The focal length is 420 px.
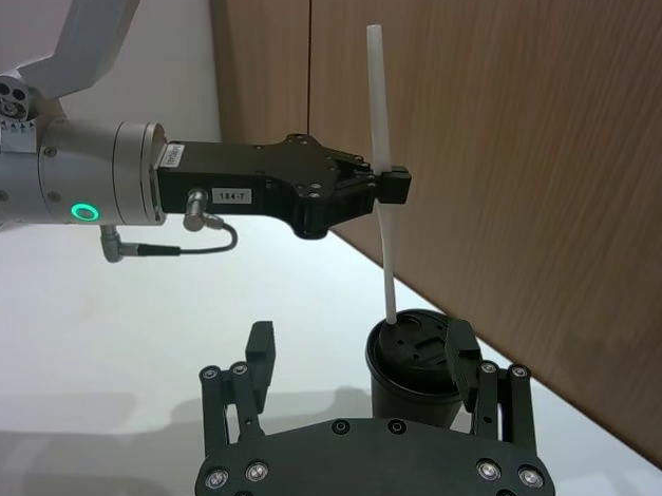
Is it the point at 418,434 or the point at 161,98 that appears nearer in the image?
the point at 418,434

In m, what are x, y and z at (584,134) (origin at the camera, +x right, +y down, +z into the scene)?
(0.200, -0.090, 0.322)

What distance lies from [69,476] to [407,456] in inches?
13.53

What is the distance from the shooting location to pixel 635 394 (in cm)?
34.6

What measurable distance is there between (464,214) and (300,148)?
9.84 inches

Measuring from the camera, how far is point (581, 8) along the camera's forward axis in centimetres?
30.0

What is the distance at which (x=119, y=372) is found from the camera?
1.356ft

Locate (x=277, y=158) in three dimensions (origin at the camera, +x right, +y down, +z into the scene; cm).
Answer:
(-3.1, -5.2, 24.1)

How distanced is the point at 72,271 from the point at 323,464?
55.9 cm

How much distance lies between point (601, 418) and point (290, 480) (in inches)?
15.50

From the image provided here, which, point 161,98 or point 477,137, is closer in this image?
point 477,137

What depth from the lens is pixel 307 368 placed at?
425mm

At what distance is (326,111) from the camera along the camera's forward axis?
590 mm

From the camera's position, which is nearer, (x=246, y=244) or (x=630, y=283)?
(x=630, y=283)

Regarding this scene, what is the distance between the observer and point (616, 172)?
31.1cm

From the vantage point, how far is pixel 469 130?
408 millimetres

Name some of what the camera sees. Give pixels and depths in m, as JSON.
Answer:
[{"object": "straw", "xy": [380, 128], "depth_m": 0.234}]

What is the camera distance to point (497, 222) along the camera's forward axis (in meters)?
0.412
